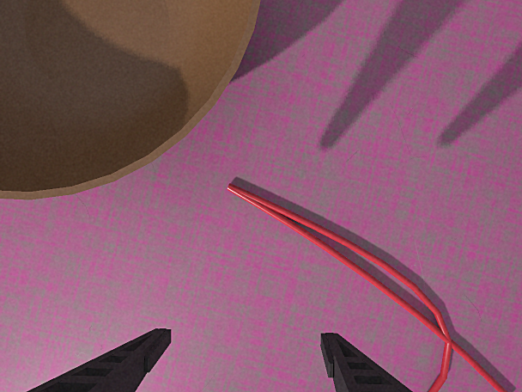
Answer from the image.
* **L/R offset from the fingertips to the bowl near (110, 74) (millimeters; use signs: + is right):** -80
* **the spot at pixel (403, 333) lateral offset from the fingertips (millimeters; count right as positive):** 81
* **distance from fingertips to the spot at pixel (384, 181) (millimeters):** 109
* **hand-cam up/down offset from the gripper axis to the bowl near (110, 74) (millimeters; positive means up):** 115
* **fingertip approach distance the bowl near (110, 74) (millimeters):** 51
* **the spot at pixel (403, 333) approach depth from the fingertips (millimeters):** 63
